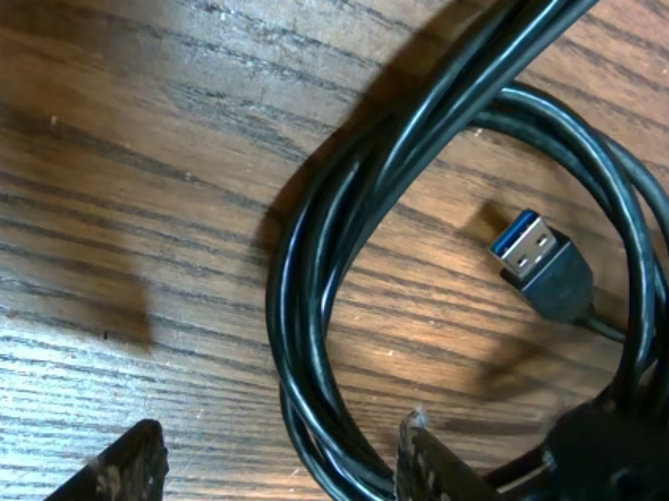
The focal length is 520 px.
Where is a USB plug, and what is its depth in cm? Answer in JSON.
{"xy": [548, 272], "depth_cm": 11.6}
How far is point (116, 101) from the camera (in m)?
0.087
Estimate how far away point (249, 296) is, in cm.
11.0
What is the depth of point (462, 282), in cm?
12.7
